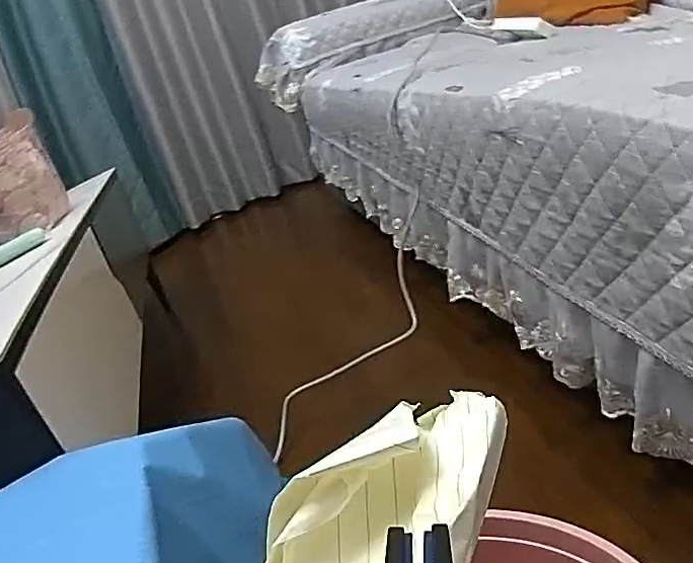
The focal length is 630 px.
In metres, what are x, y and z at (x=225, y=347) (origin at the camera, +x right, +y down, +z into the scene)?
(-0.262, 0.137, 1.323)

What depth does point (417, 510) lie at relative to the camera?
13.8 centimetres

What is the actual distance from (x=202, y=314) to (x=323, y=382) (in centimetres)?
58.7

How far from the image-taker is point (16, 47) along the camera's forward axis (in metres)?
1.879

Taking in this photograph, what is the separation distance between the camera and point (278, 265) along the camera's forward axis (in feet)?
5.462

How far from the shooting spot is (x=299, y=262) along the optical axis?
1.627 meters

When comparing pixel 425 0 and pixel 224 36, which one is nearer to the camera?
pixel 425 0

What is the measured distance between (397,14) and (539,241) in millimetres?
1303

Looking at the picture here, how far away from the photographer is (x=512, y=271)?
0.781 m

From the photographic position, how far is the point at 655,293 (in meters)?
0.494

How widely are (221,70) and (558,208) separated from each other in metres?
1.815

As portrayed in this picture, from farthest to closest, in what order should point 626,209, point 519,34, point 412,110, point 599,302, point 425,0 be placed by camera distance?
point 425,0, point 519,34, point 412,110, point 599,302, point 626,209

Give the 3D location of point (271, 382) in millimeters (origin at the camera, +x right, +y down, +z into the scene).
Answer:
(-139, 181, 1120)

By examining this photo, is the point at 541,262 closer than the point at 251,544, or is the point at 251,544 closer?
the point at 251,544

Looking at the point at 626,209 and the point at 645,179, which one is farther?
the point at 626,209

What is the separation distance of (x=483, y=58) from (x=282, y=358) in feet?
2.163

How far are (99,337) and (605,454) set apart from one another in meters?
0.645

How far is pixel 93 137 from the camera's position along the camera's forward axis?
6.672 ft

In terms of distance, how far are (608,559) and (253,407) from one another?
2.834 feet

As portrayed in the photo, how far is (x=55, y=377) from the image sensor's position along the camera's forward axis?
0.529 meters

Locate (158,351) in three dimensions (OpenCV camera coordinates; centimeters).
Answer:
(-44.6, 15.4, 142.4)

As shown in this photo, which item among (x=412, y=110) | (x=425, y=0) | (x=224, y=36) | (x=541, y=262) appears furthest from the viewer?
(x=224, y=36)

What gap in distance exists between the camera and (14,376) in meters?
0.442
